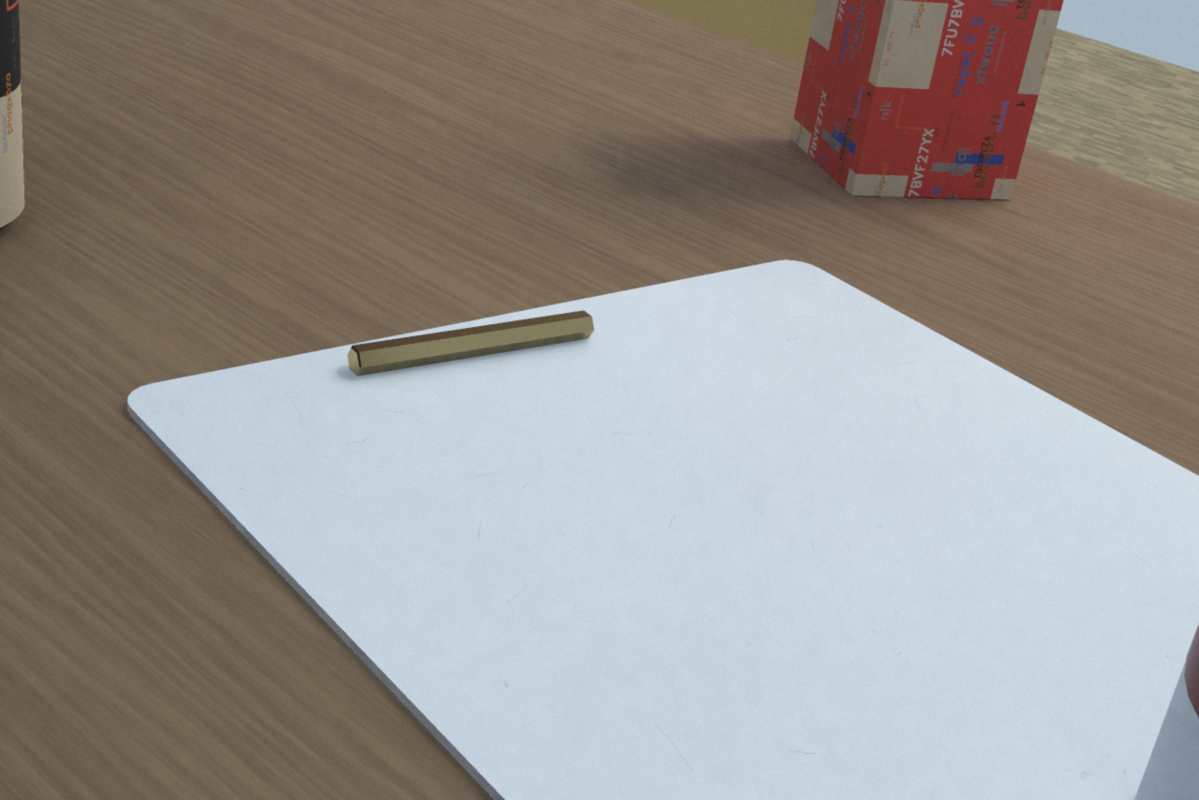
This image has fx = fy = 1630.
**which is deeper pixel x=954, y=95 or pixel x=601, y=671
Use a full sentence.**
Between pixel x=954, y=95 and pixel x=601, y=671, the object deeper in the scene is pixel x=954, y=95.

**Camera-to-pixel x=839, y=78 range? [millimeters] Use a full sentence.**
The camera sees pixel x=839, y=78 at a depth of 660 millimetres.

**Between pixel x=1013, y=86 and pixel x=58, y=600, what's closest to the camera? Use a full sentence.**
Weighing pixel x=1013, y=86 against pixel x=58, y=600 for camera distance, the nearer is pixel x=58, y=600.

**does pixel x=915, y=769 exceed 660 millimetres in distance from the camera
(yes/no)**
No

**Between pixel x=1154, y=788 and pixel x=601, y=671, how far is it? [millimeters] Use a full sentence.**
A straight line from pixel x=601, y=671 to pixel x=1154, y=788 would be 113 millimetres long.

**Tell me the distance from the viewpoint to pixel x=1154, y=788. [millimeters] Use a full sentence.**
Pixel x=1154, y=788 has a depth from the camera of 310 millimetres.

